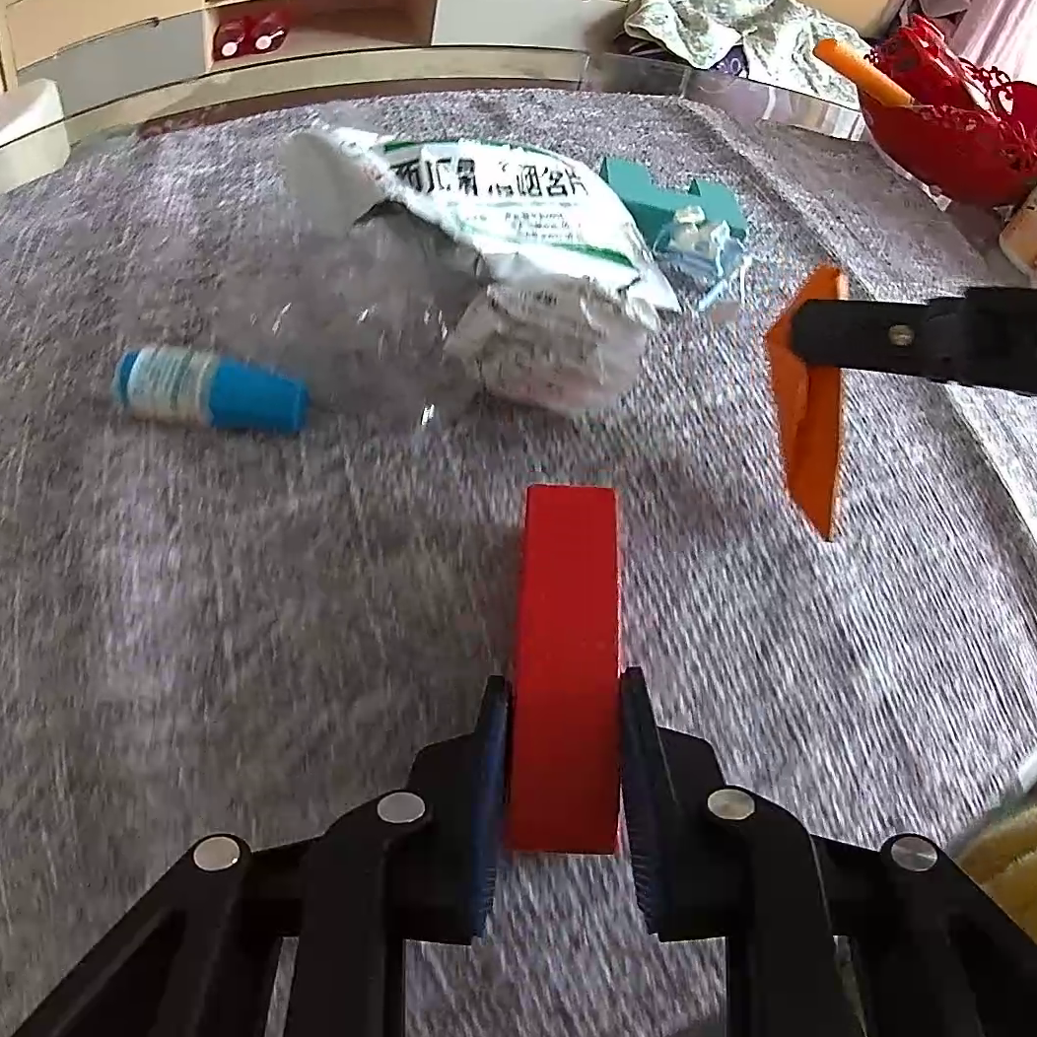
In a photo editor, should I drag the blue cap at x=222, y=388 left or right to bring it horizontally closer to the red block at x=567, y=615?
Right.

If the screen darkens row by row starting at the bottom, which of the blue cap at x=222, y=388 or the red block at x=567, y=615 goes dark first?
The red block.

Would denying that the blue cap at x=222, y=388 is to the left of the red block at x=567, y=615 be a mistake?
Yes.

